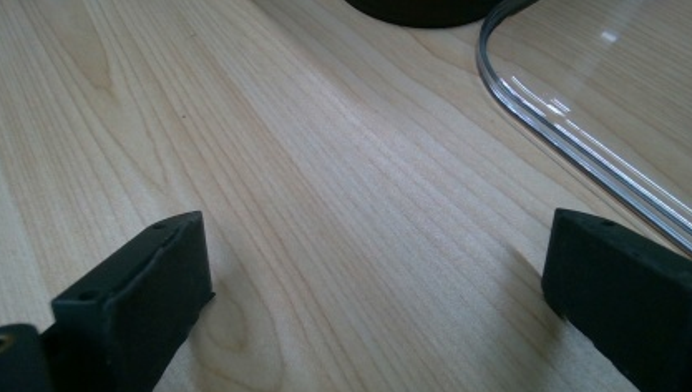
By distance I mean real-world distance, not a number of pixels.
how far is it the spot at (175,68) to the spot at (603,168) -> about 15.2 centimeters
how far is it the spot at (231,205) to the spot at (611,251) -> about 9.3 centimeters
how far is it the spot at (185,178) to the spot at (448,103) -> about 9.1 centimeters
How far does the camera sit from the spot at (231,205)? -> about 10.8 centimeters
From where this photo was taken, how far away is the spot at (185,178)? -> about 11.2 centimeters
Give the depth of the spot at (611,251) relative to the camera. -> about 6.5 centimeters
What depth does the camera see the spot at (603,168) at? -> about 11.3 centimeters
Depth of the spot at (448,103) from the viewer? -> about 12.7 centimeters
